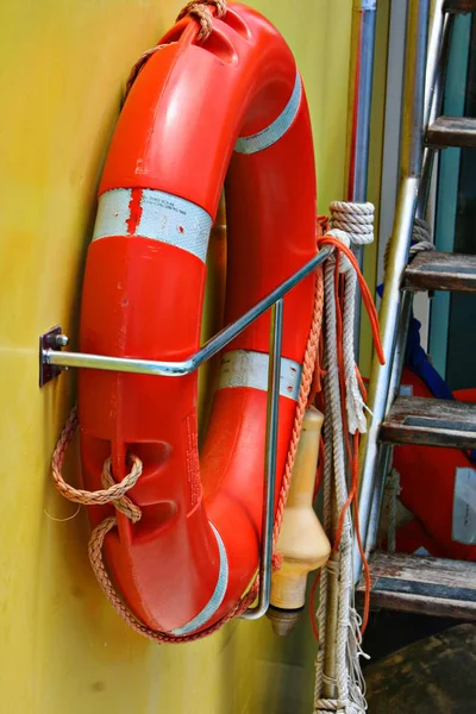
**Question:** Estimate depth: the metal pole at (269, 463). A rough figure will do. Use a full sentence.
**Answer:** In this image, the depth of the metal pole at (269, 463) is roughly 1.9 metres.

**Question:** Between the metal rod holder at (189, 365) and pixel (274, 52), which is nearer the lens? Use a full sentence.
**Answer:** Of the two, pixel (274, 52) and the metal rod holder at (189, 365), the one nearest the camera is the metal rod holder at (189, 365).

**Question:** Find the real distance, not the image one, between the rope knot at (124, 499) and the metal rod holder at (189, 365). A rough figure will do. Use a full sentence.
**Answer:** Taking depth into account, the rope knot at (124, 499) and the metal rod holder at (189, 365) are 0.2 metres apart.

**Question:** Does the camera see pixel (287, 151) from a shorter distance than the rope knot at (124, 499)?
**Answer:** no

